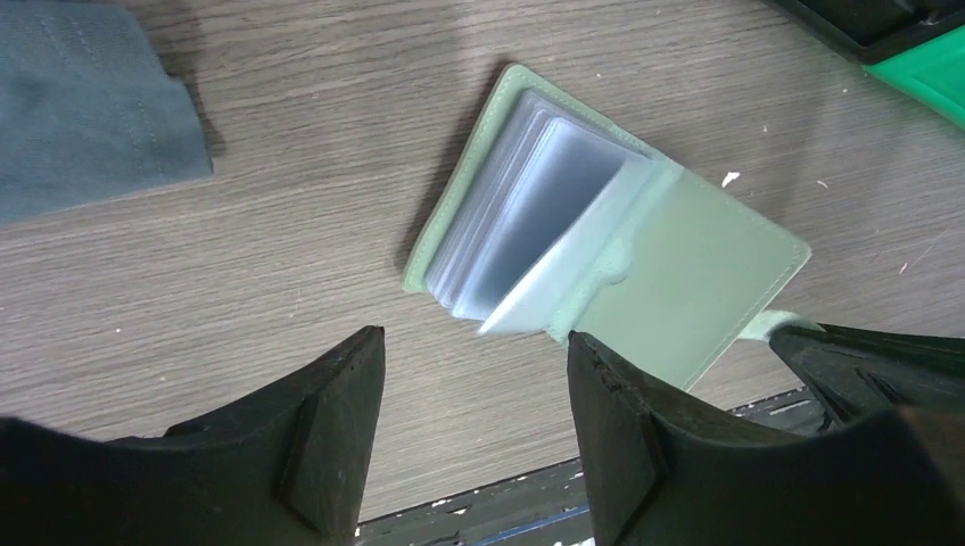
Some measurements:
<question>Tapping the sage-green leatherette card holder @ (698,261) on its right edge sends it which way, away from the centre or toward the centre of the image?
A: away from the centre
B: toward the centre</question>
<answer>B</answer>
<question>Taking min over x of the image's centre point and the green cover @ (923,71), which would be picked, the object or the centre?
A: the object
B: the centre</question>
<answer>B</answer>
